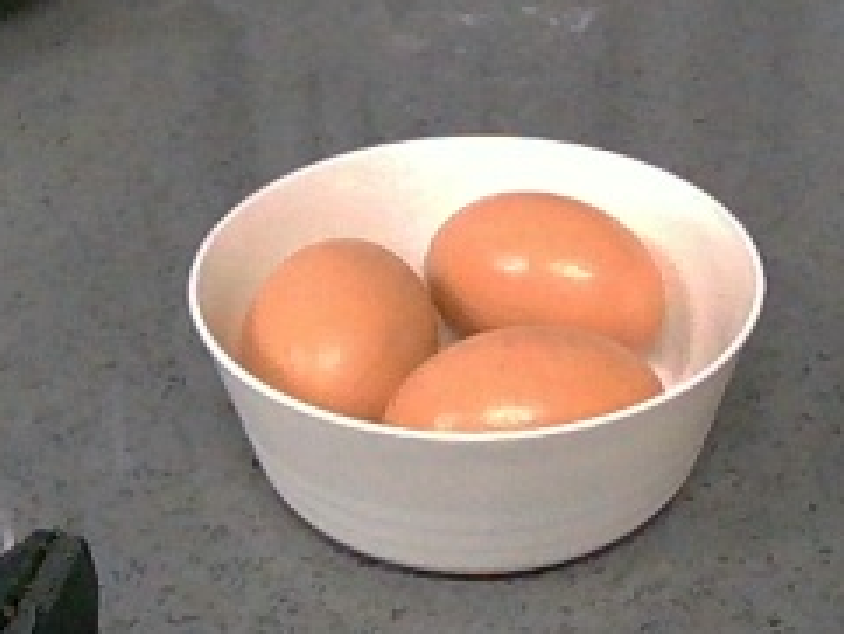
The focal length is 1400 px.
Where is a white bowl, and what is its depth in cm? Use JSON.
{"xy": [407, 495], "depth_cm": 25.6}
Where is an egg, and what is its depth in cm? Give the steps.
Position in the image: (527, 257)
Edge pixels: (425, 257), (659, 276)
Size in the image = √((659 - 425)² + (276 - 257)²) = 235 px
Physical size ≈ 5.4 cm
Depth = focal length · physical size / size in the image = 1400 · 5.4 / 235 = 32.2 cm
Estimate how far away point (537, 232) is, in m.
0.31
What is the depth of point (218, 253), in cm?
29.7
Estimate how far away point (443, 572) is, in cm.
27.4
